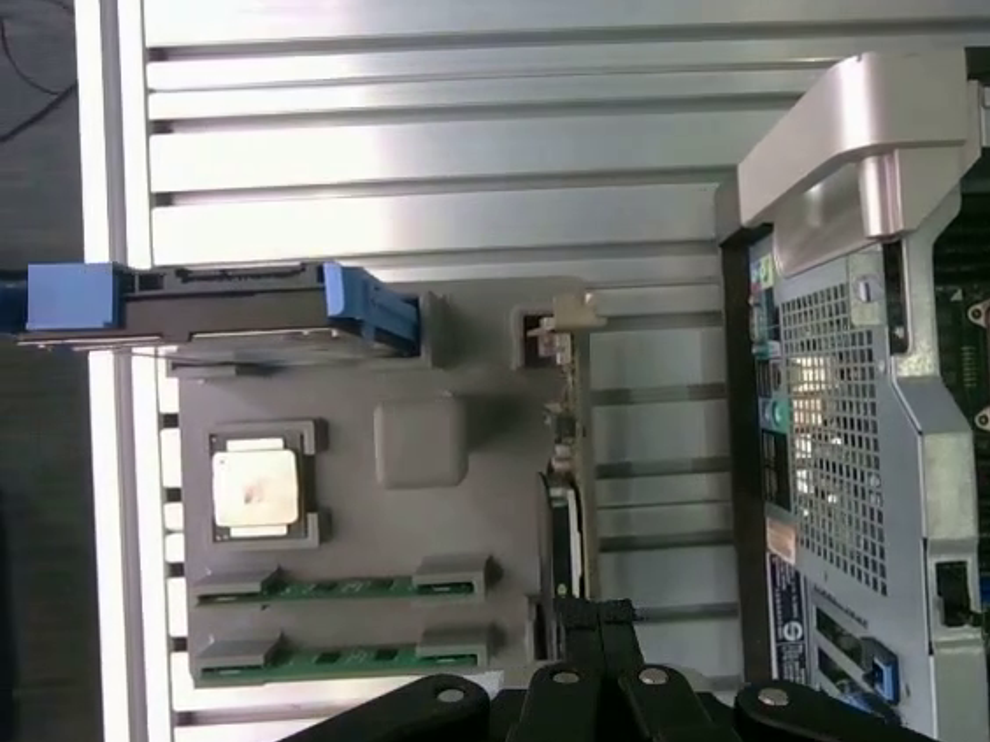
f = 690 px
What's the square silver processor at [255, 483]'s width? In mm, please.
Maybe 43 mm.
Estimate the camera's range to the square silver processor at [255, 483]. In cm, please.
34.7 cm from the camera.
